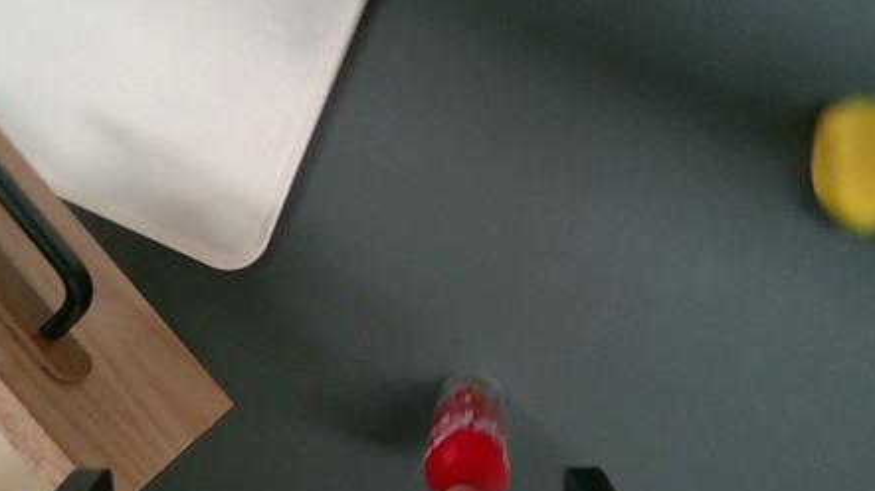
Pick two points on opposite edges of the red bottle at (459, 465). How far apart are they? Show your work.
Physical span ≈ 5.0 cm
Edge pixels: (424, 465), (507, 465)
Span in the image = 507 − 424 = 83 px
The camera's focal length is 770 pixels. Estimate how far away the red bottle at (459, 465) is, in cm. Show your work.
Distance = focal length × physical span ÷ span in the image = 770 × 5.0 ÷ 83 = 46.4 cm
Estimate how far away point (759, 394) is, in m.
0.552
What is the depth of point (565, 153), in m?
0.551
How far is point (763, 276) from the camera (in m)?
0.543
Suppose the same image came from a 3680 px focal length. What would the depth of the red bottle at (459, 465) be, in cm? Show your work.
Distance = focal length × physical span ÷ span in the image = 3680 × 5.0 ÷ 83 = 221.7 cm
